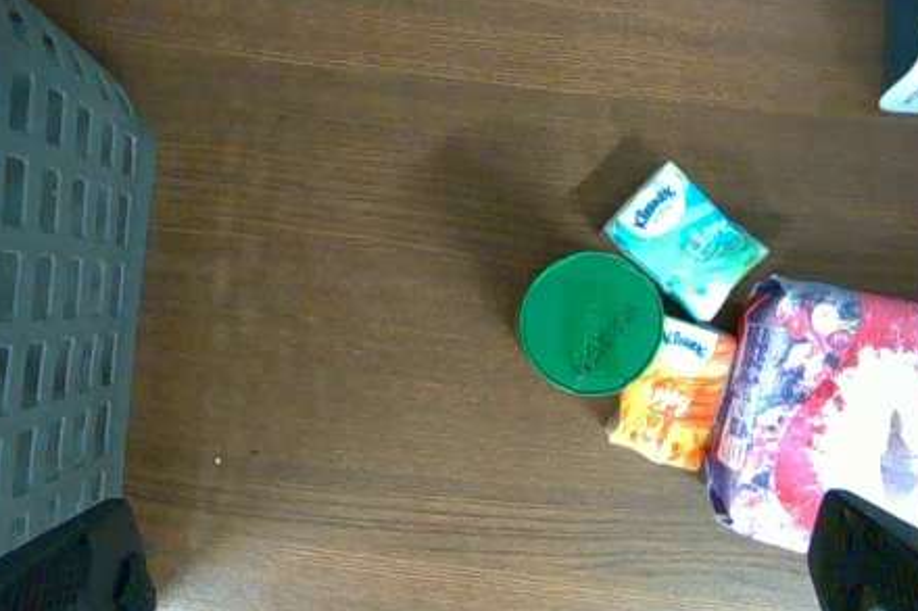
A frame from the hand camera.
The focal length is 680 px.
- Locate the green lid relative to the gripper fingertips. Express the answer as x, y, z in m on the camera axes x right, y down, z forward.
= (0.052, -0.024, 0.215)
